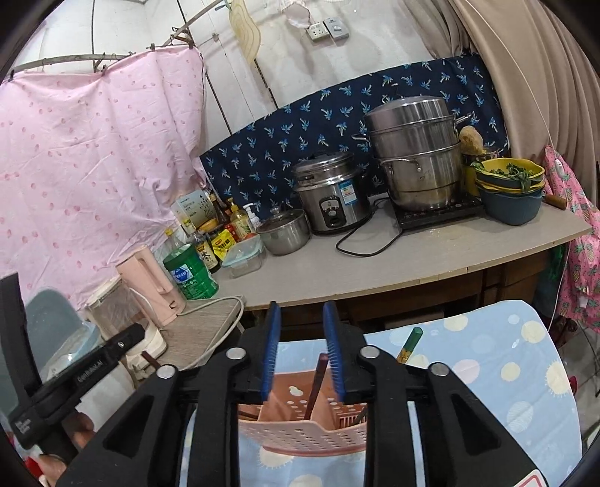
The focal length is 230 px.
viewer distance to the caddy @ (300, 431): 18.9 cm
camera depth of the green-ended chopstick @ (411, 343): 14.8 cm
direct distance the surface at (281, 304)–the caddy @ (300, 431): 38.9 cm
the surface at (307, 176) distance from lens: 73.8 cm
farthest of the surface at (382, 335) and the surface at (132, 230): the surface at (132, 230)
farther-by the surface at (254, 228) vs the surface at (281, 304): 45.9 cm
